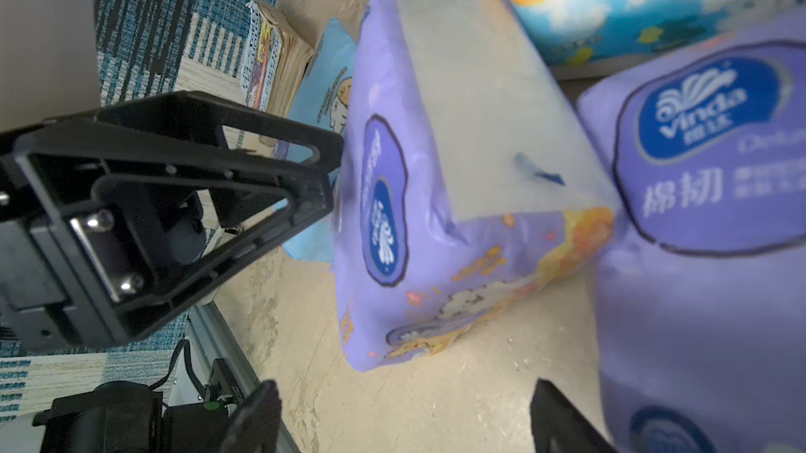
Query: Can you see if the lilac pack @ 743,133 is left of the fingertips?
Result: No
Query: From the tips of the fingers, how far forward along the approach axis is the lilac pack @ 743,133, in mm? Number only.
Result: 8
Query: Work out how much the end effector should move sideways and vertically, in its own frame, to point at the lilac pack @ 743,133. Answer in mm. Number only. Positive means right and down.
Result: 69, -70
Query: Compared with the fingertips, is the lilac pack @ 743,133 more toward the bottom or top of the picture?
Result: Top
